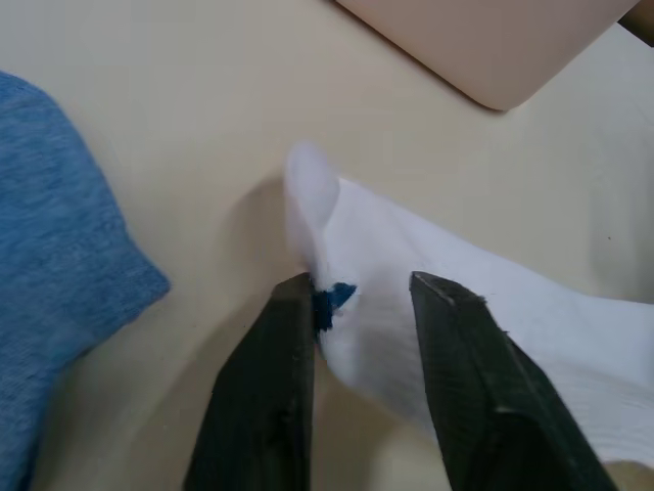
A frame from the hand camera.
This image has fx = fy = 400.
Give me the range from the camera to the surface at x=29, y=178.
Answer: about 8.8 centimeters
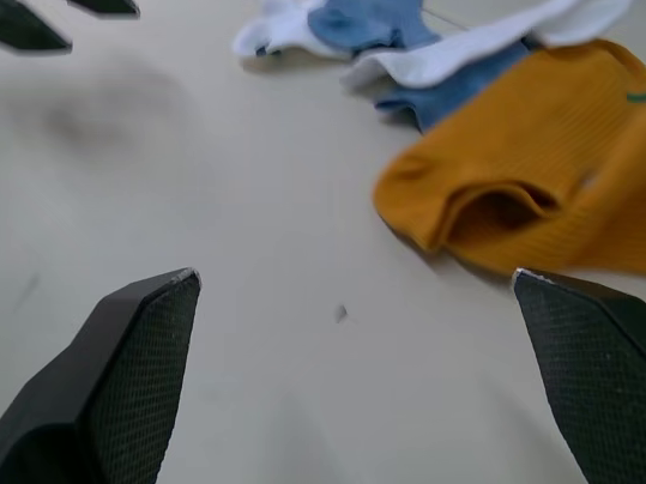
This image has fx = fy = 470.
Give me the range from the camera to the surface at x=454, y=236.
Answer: about 20.8 centimeters
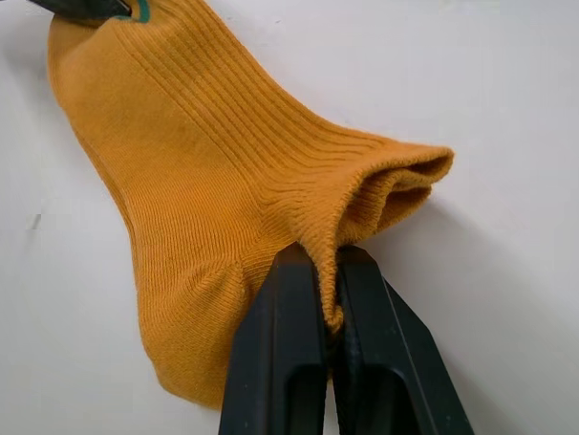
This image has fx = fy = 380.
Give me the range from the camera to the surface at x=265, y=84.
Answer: about 12.0 centimeters
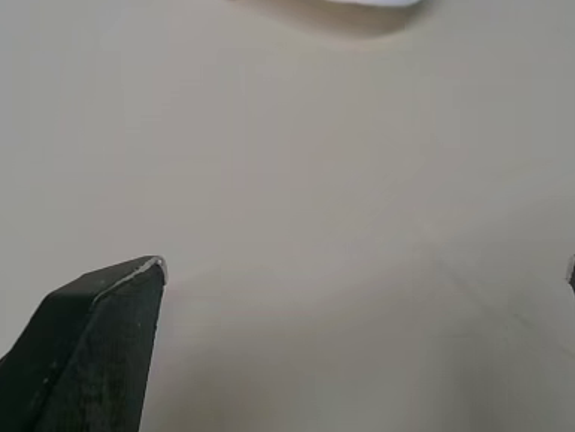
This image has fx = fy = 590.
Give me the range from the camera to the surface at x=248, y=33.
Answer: about 18.1 centimeters
